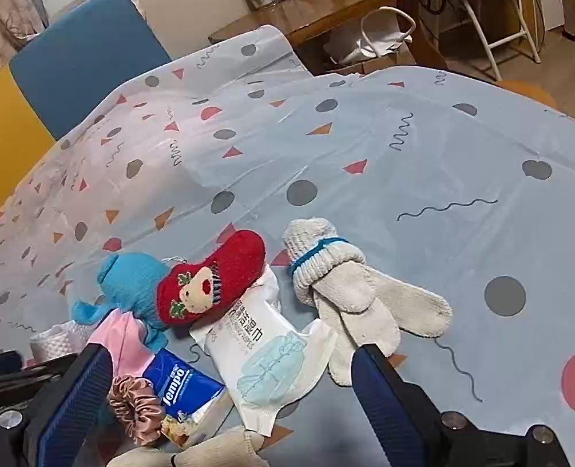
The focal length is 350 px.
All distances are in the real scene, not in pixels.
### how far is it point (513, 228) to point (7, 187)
108.2 centimetres.

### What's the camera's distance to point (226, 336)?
23.5 centimetres.

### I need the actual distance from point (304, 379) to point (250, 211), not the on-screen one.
19.7 centimetres.

